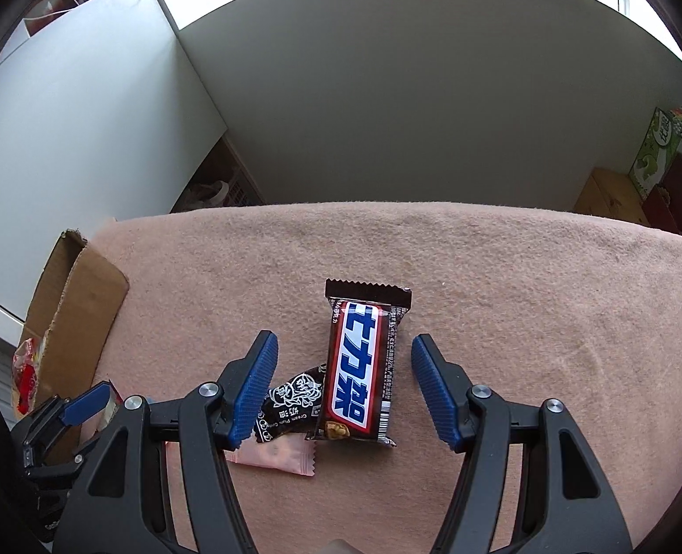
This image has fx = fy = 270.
Question: Tell me the distance from the camera to the surface at (453,238).
(A) 23.2 centimetres
(B) 14.1 centimetres
Answer: (B)

Question: Tell me the distance from the camera to the surface at (304,440).
(A) 10.9 centimetres
(B) 18.2 centimetres
(C) 30.3 centimetres
(D) 6.6 centimetres
Answer: (A)

Question: Tell me the distance from the camera to the surface at (387,109).
(A) 75.7 centimetres
(B) 47.2 centimetres
Answer: (B)

Question: Tell me the distance from the camera to the surface at (363,359).
(A) 5.0 centimetres
(B) 2.4 centimetres
(C) 10.5 centimetres
(D) 1.2 centimetres
Answer: (C)

Question: Tell me the distance from the camera to the surface at (503,221).
(A) 13.7 centimetres
(B) 8.1 centimetres
Answer: (A)

Question: Tell me the distance from the camera to the surface at (171,153).
(A) 43.2 centimetres
(B) 60.8 centimetres
Answer: (A)

